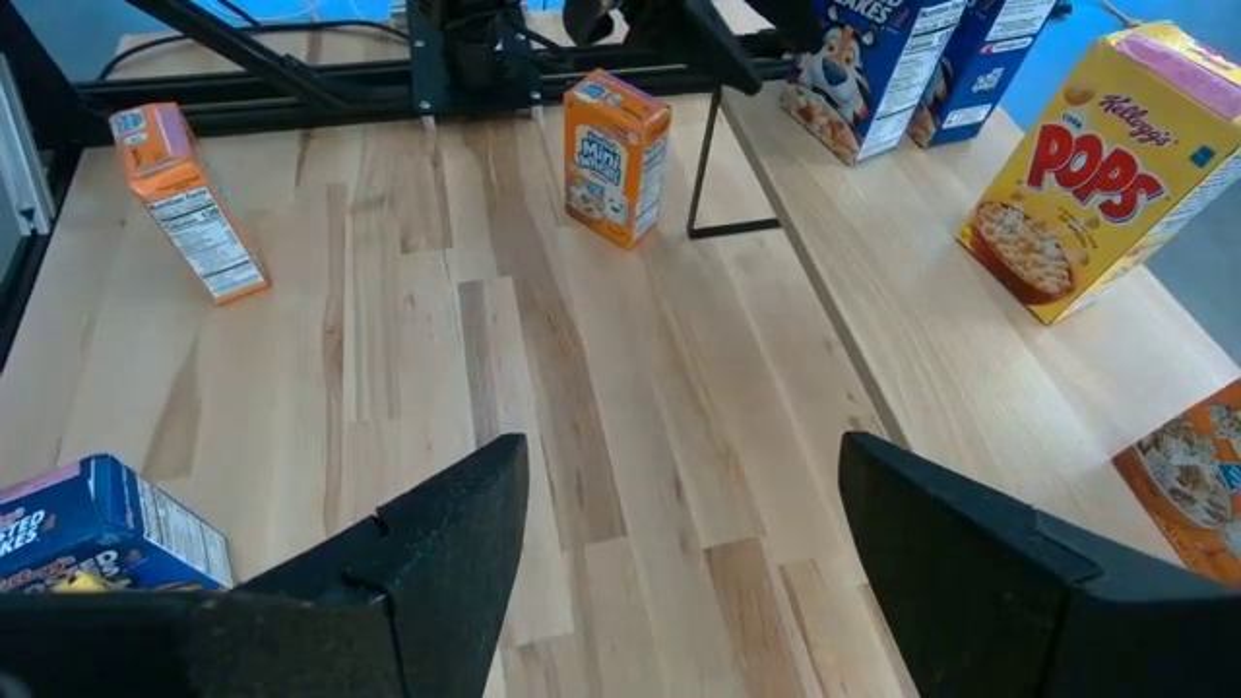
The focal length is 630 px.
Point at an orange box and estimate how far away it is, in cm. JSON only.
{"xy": [165, 171], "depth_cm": 39.1}
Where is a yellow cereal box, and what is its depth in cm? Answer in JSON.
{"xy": [1127, 156], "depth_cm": 27.1}
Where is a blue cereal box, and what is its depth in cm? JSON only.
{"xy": [976, 80], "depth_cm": 37.0}
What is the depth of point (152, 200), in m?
0.396
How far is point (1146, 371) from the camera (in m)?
0.319
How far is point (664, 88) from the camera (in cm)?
66.9
